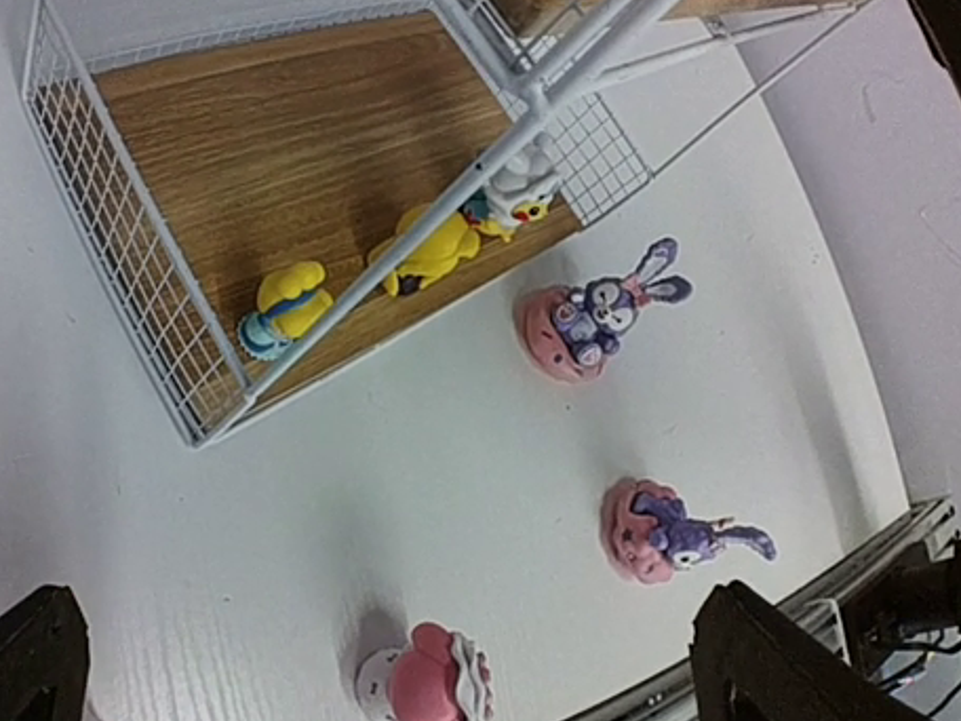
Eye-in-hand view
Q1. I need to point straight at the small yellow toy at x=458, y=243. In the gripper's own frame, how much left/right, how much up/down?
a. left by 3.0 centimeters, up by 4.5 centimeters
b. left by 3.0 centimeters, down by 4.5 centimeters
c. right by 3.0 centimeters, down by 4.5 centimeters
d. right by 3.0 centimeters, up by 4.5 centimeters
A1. c. right by 3.0 centimeters, down by 4.5 centimeters

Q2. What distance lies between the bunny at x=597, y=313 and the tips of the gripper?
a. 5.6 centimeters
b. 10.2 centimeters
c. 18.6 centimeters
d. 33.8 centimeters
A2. d. 33.8 centimeters

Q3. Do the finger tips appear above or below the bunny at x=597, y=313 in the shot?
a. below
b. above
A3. a. below

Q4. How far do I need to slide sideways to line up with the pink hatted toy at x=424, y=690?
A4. Right by 1.3 centimeters

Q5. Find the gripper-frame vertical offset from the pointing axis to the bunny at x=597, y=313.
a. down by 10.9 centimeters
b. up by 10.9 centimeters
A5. a. down by 10.9 centimeters

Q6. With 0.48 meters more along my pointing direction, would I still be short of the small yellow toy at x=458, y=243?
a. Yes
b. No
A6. b. No

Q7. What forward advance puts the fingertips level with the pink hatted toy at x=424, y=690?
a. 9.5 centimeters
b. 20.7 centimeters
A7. a. 9.5 centimeters

